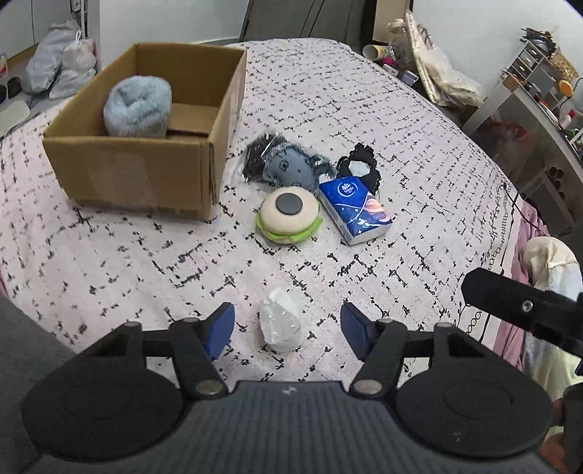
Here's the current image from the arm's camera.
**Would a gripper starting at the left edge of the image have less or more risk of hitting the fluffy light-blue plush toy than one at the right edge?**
more

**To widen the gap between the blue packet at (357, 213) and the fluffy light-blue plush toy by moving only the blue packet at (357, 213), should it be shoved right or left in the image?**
right

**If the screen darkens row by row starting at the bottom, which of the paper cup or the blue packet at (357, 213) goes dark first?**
the blue packet

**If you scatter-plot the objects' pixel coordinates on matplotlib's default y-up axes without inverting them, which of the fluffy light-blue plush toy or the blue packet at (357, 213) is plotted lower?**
the fluffy light-blue plush toy

